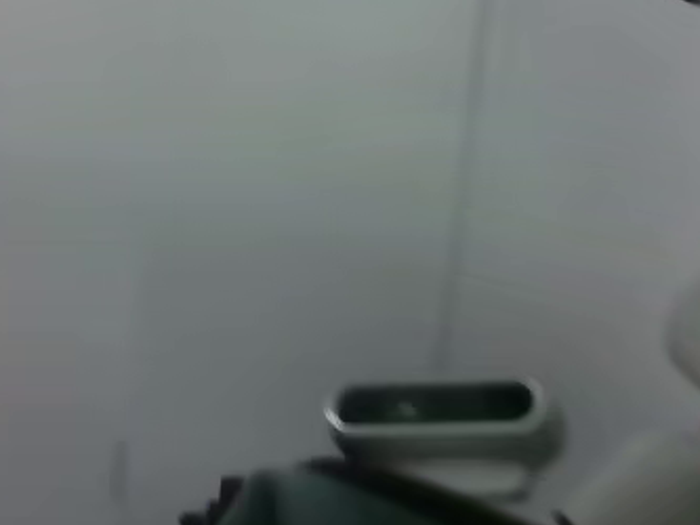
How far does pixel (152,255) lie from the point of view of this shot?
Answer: Approx. 86.6 centimetres.
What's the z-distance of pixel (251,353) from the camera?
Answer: Approx. 88.7 centimetres.
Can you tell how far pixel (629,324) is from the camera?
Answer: Approx. 95.5 centimetres.
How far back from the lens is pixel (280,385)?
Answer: Approx. 89.4 centimetres.
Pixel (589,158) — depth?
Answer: Approx. 93.8 centimetres.
